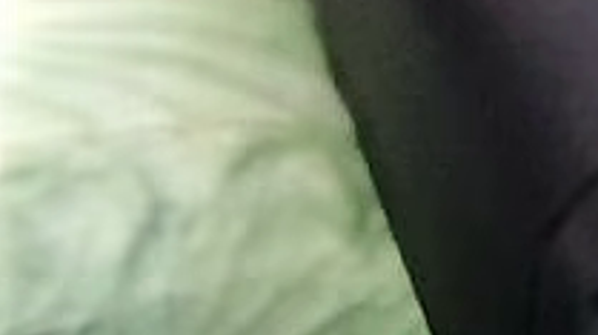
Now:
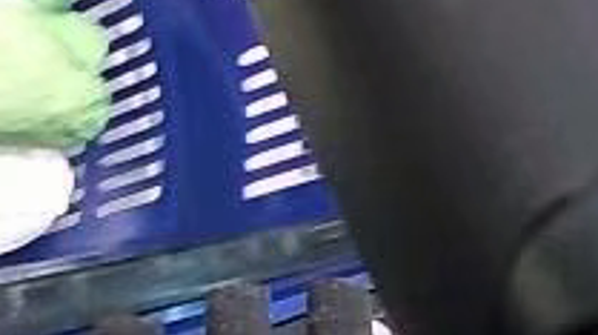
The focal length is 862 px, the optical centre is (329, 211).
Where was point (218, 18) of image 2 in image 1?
hidden
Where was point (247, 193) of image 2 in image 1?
out of view
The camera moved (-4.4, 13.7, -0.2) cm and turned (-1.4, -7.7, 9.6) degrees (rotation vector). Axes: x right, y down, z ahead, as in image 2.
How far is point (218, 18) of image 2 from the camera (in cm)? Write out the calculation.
Match in image 1: hidden, so can't triangulate
Estimated depth ≈ 48.1 cm
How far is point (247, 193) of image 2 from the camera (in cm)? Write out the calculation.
Match in image 1: out of view, so can't triangulate
Estimated depth ≈ 46.2 cm
